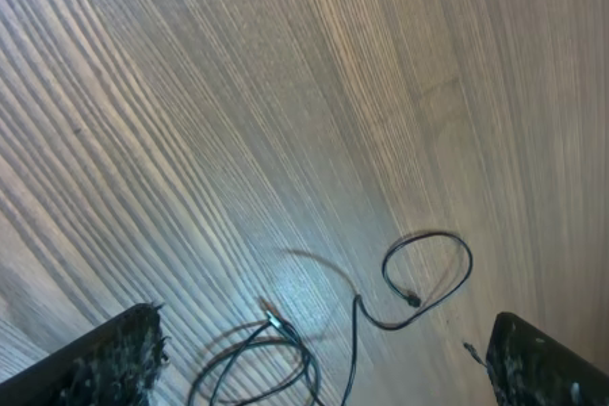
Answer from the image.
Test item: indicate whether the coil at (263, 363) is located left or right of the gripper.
left

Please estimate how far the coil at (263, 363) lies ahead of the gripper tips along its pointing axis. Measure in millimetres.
202mm

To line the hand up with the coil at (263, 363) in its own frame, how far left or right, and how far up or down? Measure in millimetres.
60mm left; 245mm down

